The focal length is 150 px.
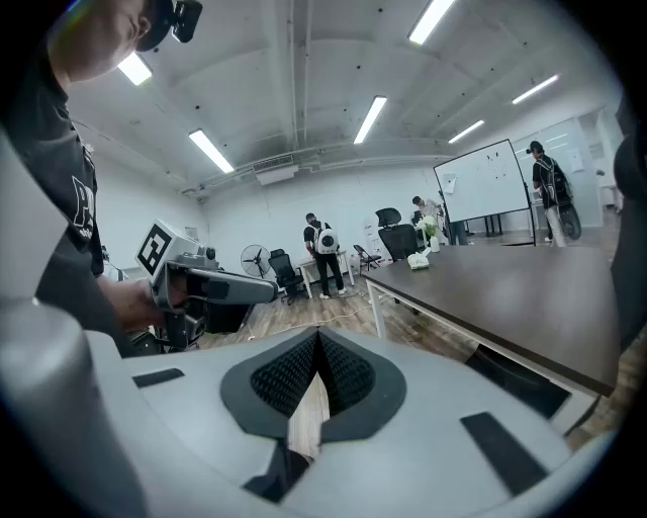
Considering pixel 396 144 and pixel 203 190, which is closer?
pixel 203 190

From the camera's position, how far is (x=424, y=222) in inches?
39.26

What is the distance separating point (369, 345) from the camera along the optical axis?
0.075m

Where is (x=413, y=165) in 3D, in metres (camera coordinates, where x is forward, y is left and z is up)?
(4.167, -3.088, 2.966)

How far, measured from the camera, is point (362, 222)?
402.8 centimetres

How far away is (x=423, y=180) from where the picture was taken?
13.856ft

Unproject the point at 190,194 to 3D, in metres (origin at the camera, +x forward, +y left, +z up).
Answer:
(2.958, 3.260, 1.495)

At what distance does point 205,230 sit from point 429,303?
187.50 inches

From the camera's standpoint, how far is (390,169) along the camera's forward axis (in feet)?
13.399

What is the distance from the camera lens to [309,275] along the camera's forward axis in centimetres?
395.9

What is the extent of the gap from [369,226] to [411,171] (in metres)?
2.579

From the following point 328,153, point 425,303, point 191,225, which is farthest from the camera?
point 328,153

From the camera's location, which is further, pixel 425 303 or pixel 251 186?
pixel 251 186

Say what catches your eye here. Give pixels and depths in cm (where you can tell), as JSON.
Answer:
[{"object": "tabletop", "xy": [505, 283]}, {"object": "wet wipes pack", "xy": [417, 262], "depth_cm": 81.2}]

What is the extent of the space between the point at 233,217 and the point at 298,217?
1793mm

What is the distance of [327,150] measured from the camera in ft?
11.410

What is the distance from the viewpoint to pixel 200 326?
16.1 centimetres

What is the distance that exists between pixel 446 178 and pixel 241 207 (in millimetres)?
4473
